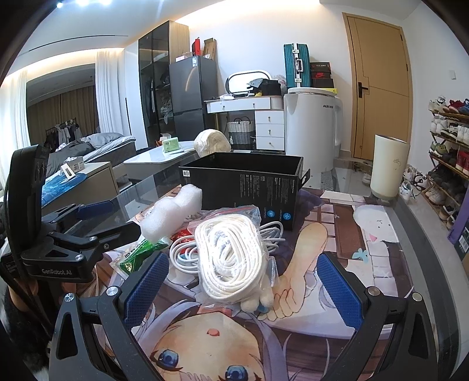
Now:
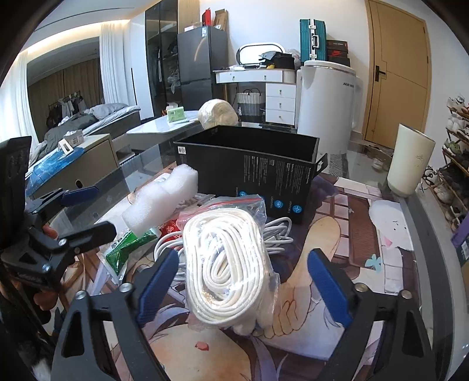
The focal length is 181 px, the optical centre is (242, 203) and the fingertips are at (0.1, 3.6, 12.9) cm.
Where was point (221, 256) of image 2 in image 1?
[228, 247]
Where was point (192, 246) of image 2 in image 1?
[203, 242]
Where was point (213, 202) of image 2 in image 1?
[217, 211]
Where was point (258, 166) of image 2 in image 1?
[251, 183]
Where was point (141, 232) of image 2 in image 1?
[155, 240]
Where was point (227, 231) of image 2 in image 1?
[231, 229]
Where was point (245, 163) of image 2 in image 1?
[241, 181]
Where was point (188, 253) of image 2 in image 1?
[200, 248]
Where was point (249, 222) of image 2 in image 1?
[247, 223]
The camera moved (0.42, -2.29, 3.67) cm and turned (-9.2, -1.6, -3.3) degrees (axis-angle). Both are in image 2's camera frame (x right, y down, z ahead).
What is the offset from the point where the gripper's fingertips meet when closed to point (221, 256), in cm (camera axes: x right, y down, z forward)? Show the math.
Same point in image 1: (228, 247)
Lens distortion: small
Without the rotation = (228, 247) rotated by (9.2, 1.6, 3.3) degrees = (232, 216)
Disparity in y = 216 - 256 = -40 px
Pixels from centre = 216 - 203 = 13 px
Depth = (focal length × move down - pixels from centre × move ahead) / disparity = (181 × (-2.29) - 13 × 3.67) / (-40) = (-414.49 - 47.71) / (-40) = -462.2 / (-40) = 11.6 cm
Right of the camera = (x - centre x) × depth / focal length = (221 - 242) × 11.6 / 181 = -1.3 cm
Down from the camera = (y - centre y) × depth / focal length = (256 - 203) × 11.6 / 181 = 3.4 cm
From the fingertips = (right, down, depth) - fingertips = (-1.3, 3.4, 11.6) - (0.1, 3.6, 12.9) = (-1.4, -0.2, -1.3) cm
Between the fingers? yes
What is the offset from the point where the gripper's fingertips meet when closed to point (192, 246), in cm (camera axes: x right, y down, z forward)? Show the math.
Same point in image 1: (203, 242)
Lens distortion: small
Without the rotation = (203, 242) rotated by (9.2, 1.6, 3.3) degrees = (208, 210)
Disparity in y = 210 - 246 = -36 px
Pixels from centre = 210 - 203 = 7 px
Depth = (focal length × move down - pixels from centre × move ahead) / disparity = (181 × (-2.29) - 7 × 3.67) / (-36) = (-414.49 - 25.69) / (-36) = -440.18 / (-36) = 12.2 cm
Right of the camera ≈ -3.5 cm
Down from the camera ≈ 3.1 cm
From the fingertips = (right, down, depth) - fingertips = (-3.5, 3.1, 12.2) - (0.1, 3.6, 12.9) = (-3.6, -0.5, -0.7) cm
Between the fingers? maybe
